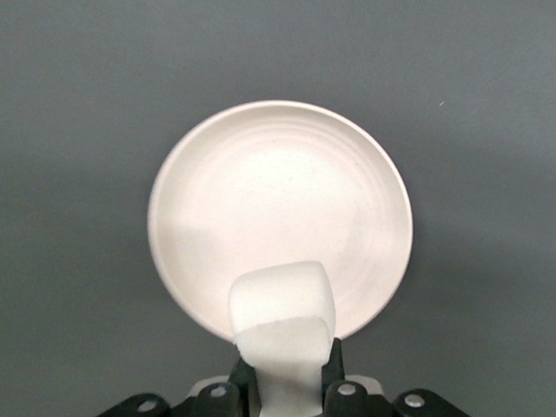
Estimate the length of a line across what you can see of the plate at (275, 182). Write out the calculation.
Actual span ≈ 20.1 cm
Opposite edges: (148, 223), (410, 216)
Span in the image = √((410 − 148)² + (223 − 216)²) = 262 px
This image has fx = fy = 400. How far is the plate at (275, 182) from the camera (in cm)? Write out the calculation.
Depth = focal length × actual span / span in the image = 400 × 20.1 / 262 = 30.7 cm
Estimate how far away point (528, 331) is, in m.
0.36
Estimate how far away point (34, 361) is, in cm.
36.9
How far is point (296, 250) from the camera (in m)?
0.33
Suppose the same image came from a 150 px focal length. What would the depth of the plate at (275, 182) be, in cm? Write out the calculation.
Depth = focal length × actual span / span in the image = 150 × 20.1 / 262 = 11.5 cm
